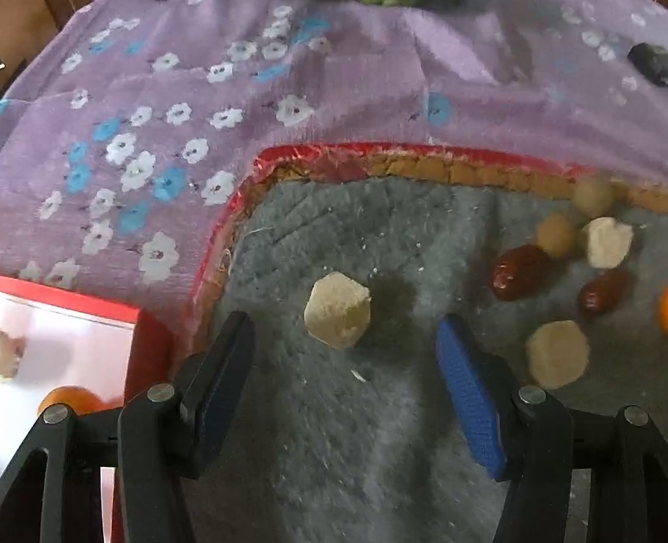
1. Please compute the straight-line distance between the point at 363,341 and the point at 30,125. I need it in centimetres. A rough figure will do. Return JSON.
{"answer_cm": 31}
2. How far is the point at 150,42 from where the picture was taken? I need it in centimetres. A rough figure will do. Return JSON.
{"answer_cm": 25}
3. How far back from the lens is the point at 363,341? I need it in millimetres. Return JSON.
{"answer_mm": 146}
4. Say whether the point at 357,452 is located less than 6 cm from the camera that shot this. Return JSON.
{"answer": false}
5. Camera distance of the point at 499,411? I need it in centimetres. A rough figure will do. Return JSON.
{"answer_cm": 7}
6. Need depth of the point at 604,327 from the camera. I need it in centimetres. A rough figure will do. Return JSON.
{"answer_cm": 14}
